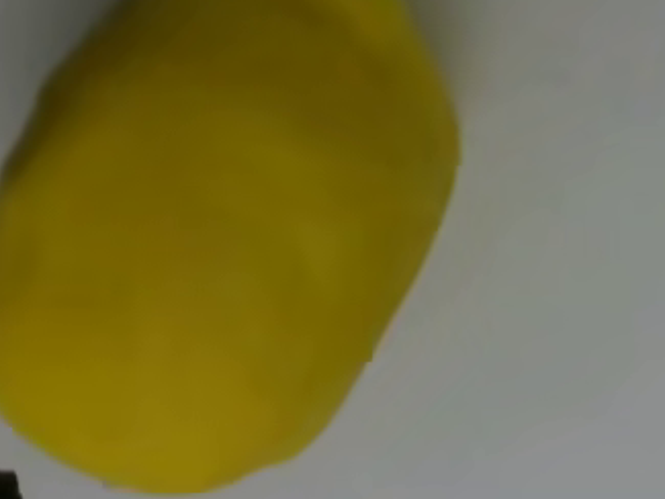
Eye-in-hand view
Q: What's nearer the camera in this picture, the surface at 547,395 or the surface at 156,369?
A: The surface at 156,369.
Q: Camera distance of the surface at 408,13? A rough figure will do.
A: About 206 mm.
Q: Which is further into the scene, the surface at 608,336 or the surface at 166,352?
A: The surface at 608,336.
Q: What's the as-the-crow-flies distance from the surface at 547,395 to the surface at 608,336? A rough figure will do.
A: About 17 mm.
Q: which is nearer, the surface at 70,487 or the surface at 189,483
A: The surface at 189,483.
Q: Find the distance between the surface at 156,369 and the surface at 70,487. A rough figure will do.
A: About 116 mm.
